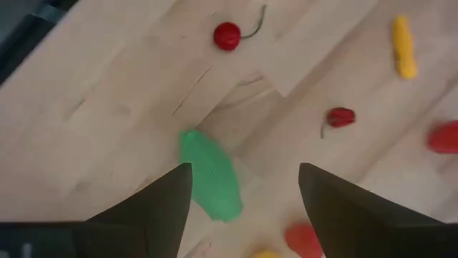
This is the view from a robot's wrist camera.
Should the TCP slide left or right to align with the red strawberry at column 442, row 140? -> right
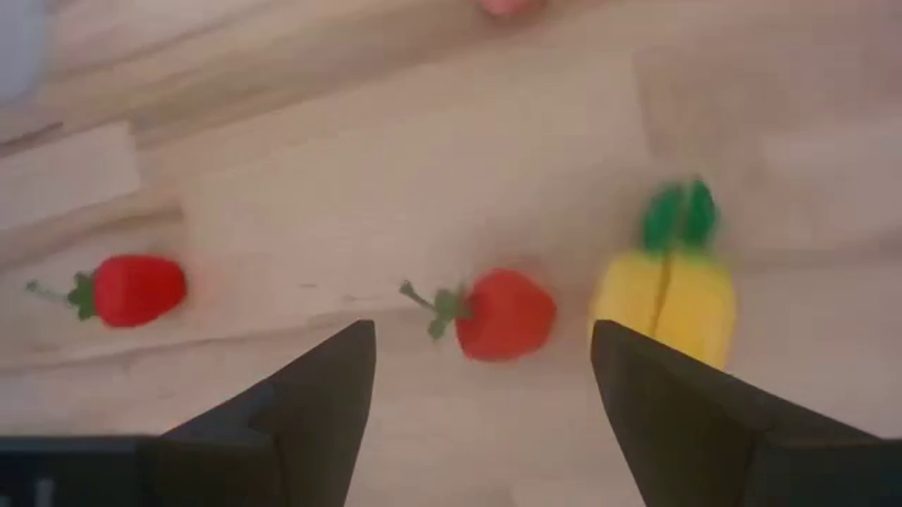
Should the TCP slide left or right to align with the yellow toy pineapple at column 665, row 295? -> right
